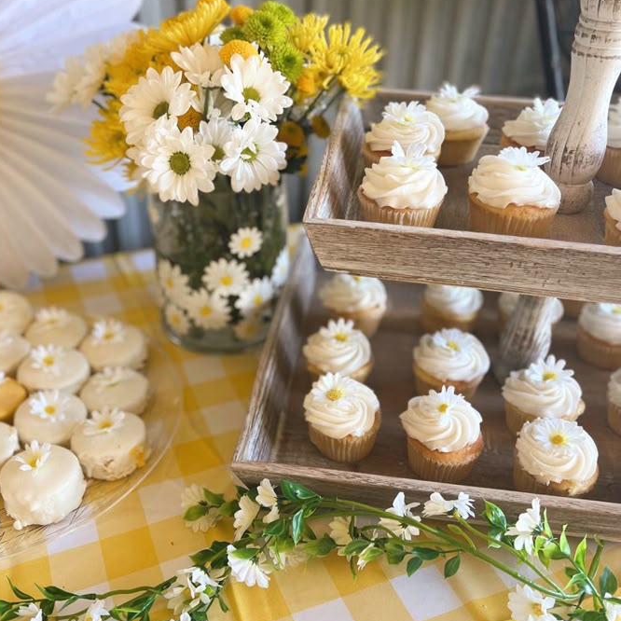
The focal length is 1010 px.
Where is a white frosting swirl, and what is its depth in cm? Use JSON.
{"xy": [514, 180], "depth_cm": 71.0}
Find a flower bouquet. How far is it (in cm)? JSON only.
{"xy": [218, 146], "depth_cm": 74.8}
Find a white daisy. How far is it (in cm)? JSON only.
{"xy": [155, 102], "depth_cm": 74.4}
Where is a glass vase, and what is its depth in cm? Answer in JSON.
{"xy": [220, 266], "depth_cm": 88.7}
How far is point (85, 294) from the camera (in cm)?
106.2
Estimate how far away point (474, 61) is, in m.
1.149
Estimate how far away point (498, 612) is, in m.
0.735
